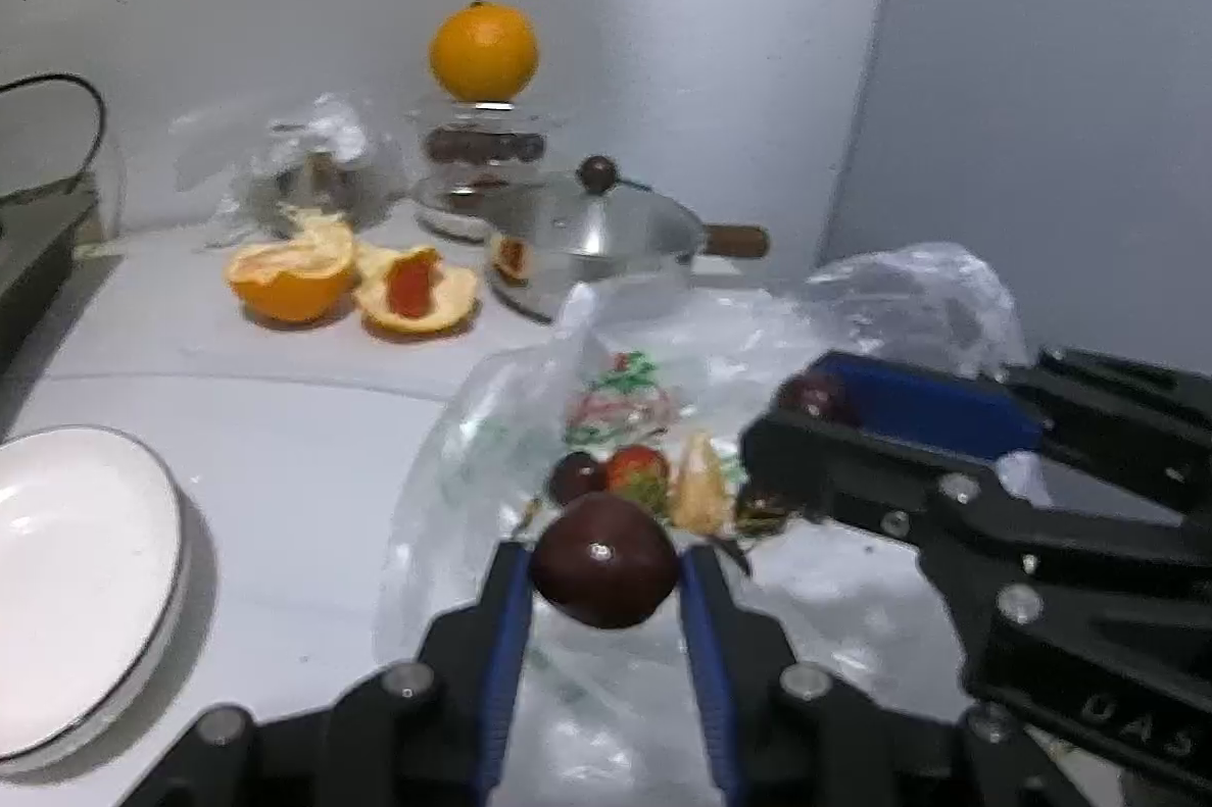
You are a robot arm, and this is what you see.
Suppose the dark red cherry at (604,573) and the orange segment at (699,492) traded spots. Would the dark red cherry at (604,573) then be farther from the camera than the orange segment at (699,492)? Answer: Yes
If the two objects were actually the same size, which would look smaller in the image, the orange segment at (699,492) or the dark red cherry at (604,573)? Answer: The orange segment
